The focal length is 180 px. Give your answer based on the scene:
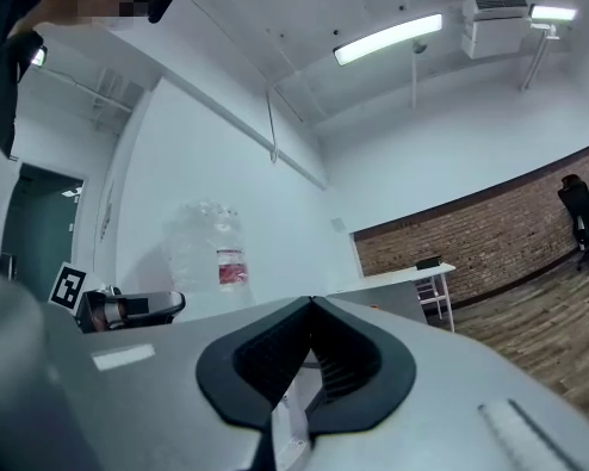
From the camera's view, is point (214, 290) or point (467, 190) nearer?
point (214, 290)

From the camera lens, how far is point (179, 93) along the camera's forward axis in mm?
746

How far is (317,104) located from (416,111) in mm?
1423

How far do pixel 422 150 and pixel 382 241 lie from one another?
4.331 ft

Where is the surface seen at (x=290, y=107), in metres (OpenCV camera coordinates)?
(-0.088, -1.587, 1.932)

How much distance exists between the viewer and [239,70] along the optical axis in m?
1.165

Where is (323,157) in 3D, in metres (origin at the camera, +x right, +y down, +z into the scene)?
(0.438, -1.197, 2.589)

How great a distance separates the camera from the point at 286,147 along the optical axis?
1625mm

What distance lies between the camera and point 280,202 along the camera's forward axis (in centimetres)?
142.0

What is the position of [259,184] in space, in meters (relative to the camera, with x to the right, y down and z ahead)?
(-0.255, -0.360, 1.243)

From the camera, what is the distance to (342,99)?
1.959 metres

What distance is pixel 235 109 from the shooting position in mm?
1070

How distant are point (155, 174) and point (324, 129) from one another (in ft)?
7.872

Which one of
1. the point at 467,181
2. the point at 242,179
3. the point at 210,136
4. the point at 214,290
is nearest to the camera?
the point at 214,290

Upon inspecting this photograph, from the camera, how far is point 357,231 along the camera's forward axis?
238.4 cm

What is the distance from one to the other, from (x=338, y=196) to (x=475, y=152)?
6.366 ft

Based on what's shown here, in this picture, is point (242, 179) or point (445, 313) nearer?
point (242, 179)

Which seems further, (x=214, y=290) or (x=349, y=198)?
(x=349, y=198)

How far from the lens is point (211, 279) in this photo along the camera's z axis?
47.1cm

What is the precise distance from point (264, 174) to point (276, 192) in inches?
6.68

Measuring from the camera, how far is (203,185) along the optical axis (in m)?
0.841

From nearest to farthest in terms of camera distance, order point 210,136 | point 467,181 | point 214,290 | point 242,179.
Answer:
point 214,290 < point 210,136 < point 242,179 < point 467,181

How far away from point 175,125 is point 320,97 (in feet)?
6.393
